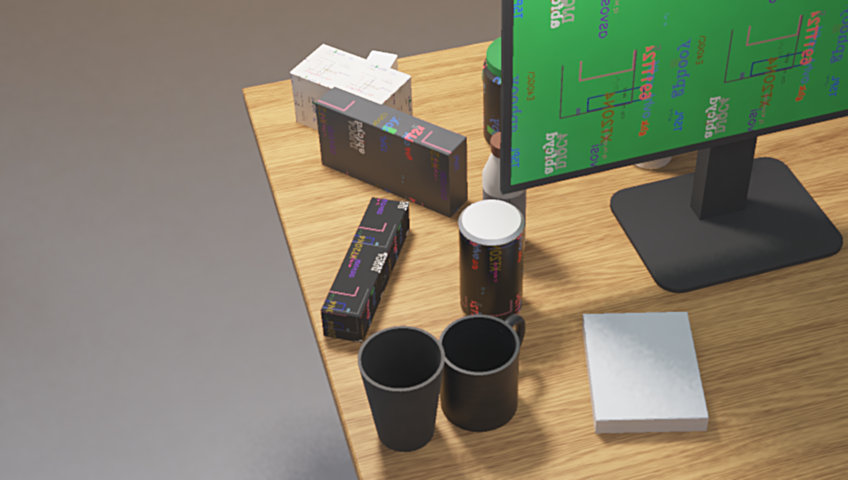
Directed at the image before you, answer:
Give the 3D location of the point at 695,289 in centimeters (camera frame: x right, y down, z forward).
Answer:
(28.8, 5.2, 141.0)

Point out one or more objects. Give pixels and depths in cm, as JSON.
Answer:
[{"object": "box", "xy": [365, 270], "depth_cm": 139.5}, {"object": "mug", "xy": [481, 352], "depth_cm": 131.5}]

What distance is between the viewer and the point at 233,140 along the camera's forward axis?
2.922 meters

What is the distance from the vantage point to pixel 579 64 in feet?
4.149

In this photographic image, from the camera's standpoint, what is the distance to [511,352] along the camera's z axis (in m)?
1.285

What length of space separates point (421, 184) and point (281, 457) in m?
0.929

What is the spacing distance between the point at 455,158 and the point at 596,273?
0.651ft

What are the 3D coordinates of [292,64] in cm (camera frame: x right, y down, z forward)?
(-30.9, -41.2, 312.3)

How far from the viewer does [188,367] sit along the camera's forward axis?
8.011 ft

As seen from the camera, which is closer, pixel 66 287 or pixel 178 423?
pixel 178 423

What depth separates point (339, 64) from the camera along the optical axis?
5.257 feet

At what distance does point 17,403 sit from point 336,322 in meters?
1.232

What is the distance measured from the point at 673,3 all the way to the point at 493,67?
30.8cm

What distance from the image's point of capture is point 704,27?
1280mm

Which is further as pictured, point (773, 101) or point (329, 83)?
point (329, 83)

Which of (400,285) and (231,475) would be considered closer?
(400,285)

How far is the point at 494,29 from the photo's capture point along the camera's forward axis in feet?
10.501

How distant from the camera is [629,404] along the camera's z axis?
1276 millimetres
